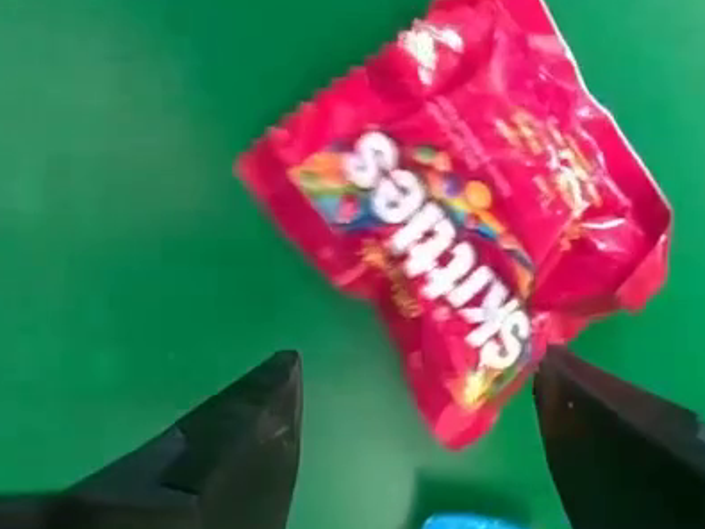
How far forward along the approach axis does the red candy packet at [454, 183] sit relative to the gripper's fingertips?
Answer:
18 mm
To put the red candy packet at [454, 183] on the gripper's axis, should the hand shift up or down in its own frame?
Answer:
up
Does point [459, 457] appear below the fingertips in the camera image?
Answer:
yes
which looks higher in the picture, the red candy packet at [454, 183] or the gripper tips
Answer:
the red candy packet at [454, 183]
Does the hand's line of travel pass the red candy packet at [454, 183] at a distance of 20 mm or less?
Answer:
no
